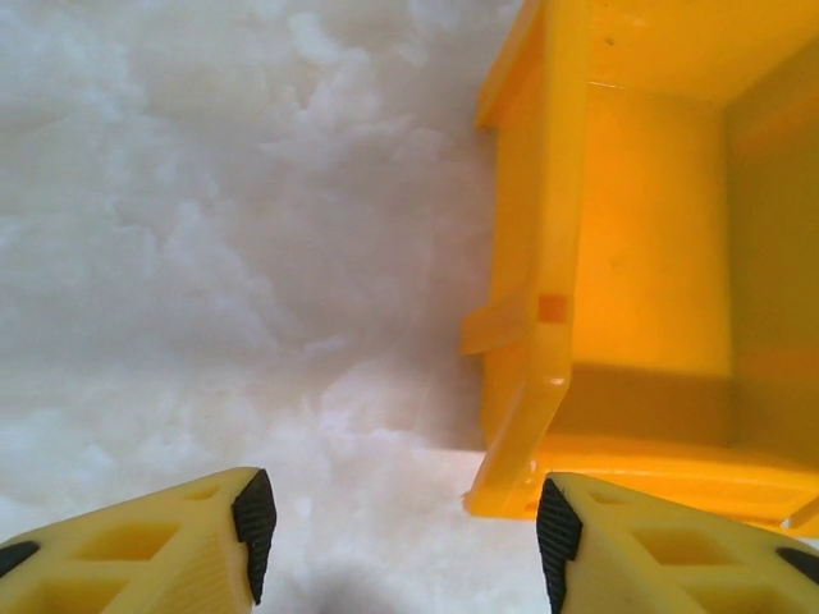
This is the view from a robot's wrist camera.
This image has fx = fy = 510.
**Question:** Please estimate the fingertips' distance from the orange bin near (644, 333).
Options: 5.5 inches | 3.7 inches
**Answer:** 5.5 inches

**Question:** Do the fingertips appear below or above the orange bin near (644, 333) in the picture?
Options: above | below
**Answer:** below

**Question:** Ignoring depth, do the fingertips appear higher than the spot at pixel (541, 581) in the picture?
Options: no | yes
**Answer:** yes

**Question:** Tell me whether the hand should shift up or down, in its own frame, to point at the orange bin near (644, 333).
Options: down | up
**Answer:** down

